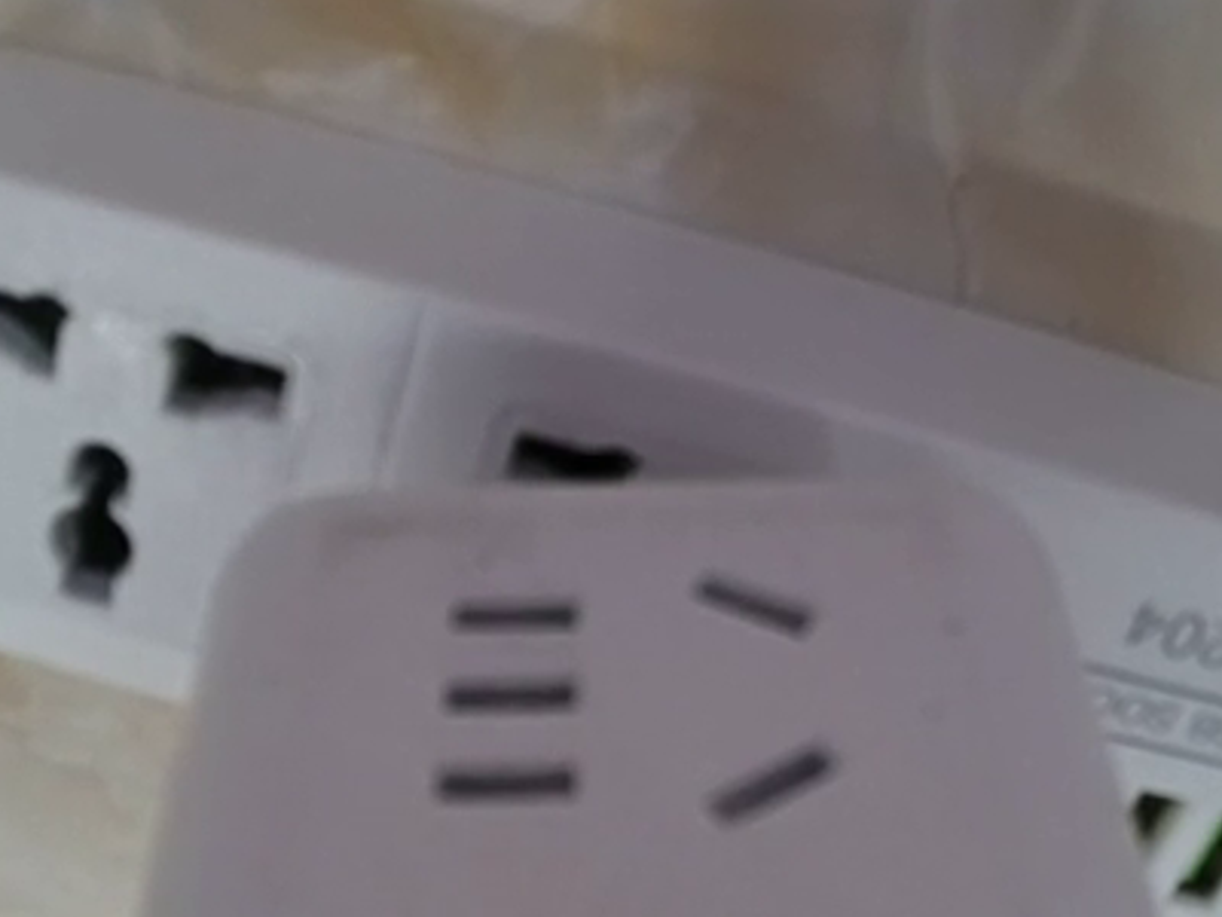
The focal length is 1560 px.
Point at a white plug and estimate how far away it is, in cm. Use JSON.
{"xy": [652, 811], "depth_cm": 8.3}
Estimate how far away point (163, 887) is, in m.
0.079
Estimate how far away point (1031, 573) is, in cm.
10.3
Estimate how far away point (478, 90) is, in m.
0.146
